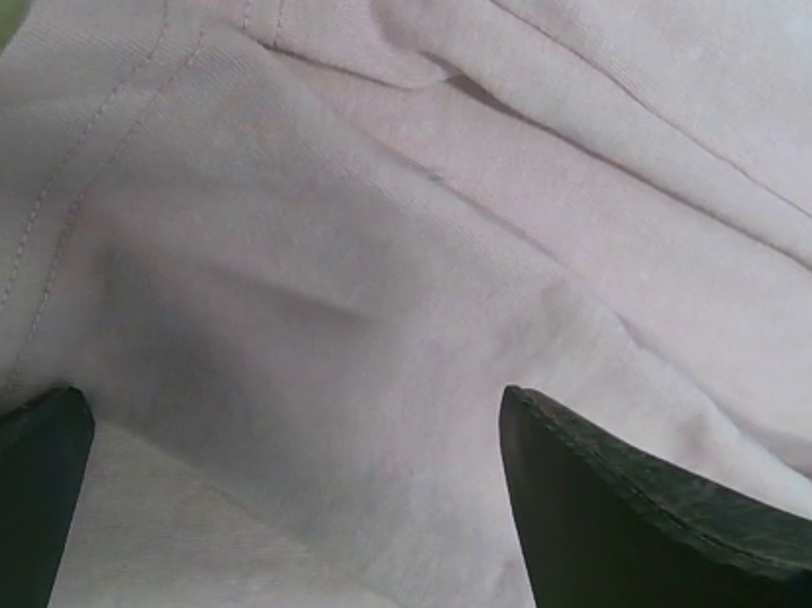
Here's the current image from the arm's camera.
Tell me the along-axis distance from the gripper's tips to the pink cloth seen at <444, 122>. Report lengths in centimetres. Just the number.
5.6

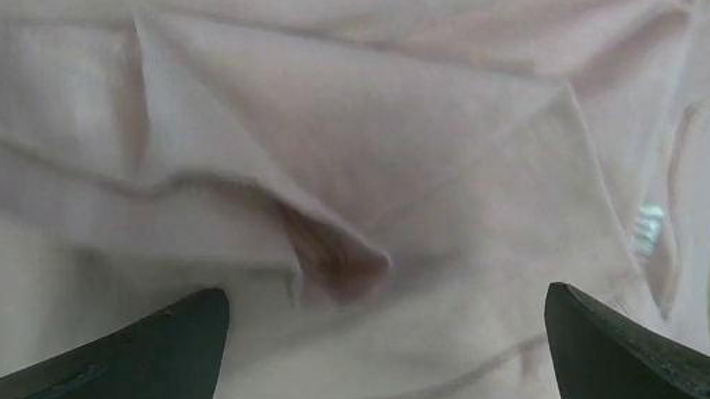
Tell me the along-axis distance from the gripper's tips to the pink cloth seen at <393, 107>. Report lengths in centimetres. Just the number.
4.7

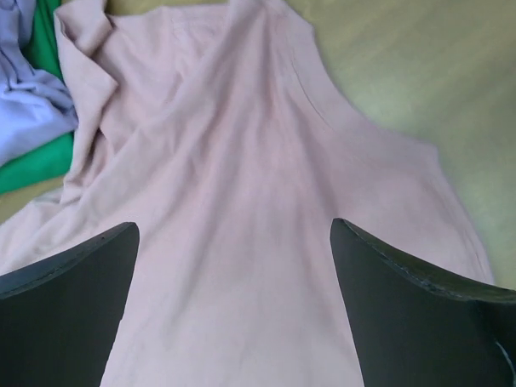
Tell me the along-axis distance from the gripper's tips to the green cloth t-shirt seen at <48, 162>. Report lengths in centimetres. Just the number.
14.9

